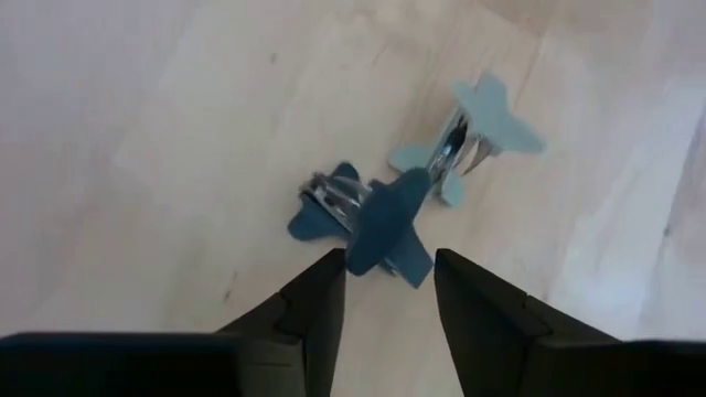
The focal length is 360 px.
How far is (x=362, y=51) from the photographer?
0.508 feet

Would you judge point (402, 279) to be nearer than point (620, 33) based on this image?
Yes

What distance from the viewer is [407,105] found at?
15.7 cm

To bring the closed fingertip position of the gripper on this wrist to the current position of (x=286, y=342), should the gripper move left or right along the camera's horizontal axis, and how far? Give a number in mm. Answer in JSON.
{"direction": "left", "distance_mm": 20}

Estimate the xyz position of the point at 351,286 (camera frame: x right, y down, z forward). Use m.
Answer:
(-0.002, 0.035, 0.147)

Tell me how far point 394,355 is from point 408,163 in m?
0.08

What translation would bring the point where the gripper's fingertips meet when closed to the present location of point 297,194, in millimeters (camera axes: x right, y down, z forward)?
(-34, -22, 36)

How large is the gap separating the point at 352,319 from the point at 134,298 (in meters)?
0.08

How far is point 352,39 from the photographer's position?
154 mm

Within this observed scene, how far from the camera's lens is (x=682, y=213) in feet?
0.59

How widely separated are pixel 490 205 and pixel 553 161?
0.04 metres

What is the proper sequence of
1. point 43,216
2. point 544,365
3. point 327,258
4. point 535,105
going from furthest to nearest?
point 535,105 → point 43,216 → point 327,258 → point 544,365

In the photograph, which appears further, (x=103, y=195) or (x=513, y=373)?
(x=103, y=195)

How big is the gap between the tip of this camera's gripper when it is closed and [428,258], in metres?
0.05

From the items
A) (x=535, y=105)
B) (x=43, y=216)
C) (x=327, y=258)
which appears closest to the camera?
(x=327, y=258)

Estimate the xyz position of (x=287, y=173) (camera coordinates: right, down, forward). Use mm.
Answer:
(-28, -12, 146)

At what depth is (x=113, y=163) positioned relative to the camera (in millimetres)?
134

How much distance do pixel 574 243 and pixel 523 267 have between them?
0.03 m

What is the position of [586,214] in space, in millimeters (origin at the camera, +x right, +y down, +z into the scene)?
(110, 6, 170)

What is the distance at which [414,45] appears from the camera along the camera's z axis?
0.16 metres

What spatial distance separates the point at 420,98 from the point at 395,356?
11.1cm

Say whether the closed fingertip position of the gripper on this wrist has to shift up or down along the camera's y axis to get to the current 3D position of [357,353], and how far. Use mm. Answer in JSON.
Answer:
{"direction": "down", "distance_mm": 43}

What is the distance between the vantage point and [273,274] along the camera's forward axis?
0.465 ft

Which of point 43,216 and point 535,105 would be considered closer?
point 43,216

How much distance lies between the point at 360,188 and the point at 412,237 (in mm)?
29

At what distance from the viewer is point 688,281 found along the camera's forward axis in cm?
17.8

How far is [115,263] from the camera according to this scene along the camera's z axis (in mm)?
132
